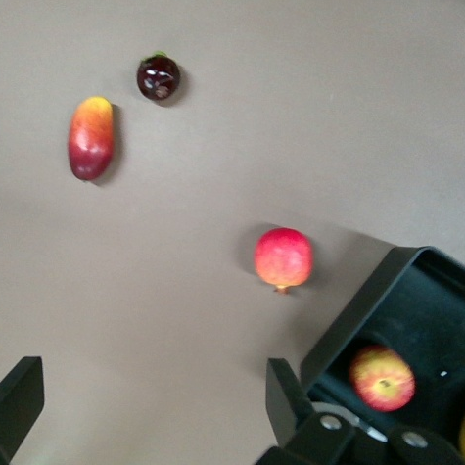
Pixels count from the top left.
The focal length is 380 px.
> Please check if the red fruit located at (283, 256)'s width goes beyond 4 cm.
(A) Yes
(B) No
(A)
